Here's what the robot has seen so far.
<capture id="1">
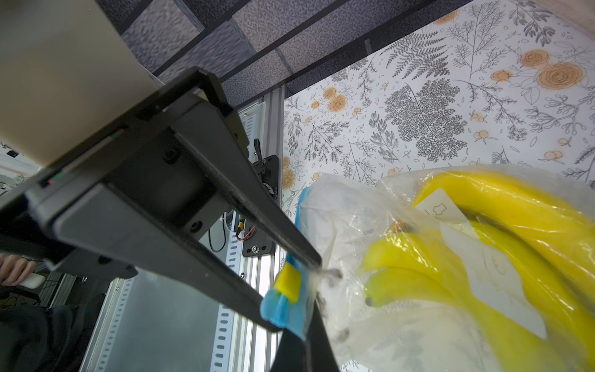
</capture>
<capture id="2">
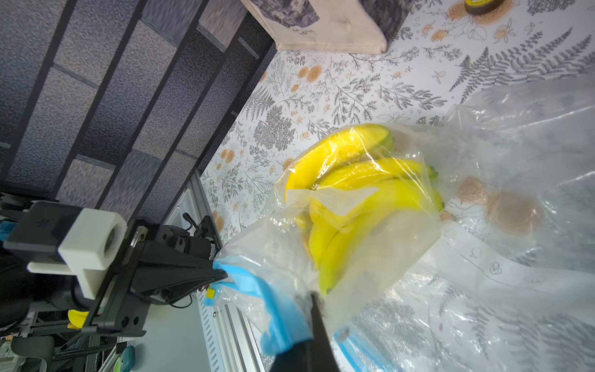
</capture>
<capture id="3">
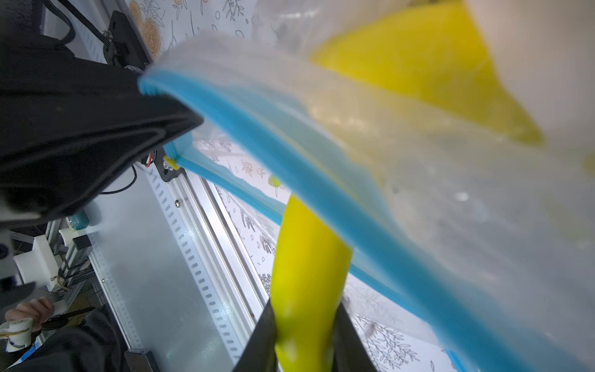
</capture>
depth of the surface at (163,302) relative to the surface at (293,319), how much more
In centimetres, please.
30.0 cm
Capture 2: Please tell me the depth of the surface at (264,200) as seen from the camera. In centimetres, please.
44.3 cm
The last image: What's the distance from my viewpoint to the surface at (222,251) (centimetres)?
25.9 cm
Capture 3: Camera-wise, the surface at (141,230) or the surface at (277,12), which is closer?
the surface at (277,12)
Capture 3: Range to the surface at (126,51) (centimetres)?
25.4 cm
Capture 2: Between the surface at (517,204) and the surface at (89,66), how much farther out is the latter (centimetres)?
25.2 cm
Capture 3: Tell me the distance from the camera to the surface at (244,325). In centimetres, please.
26.5 cm
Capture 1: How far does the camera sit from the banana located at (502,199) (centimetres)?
20.8 cm
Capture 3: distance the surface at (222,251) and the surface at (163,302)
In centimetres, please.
21.7 cm
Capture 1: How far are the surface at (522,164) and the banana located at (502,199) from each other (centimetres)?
7.7 cm
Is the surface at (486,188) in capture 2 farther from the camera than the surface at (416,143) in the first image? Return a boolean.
false
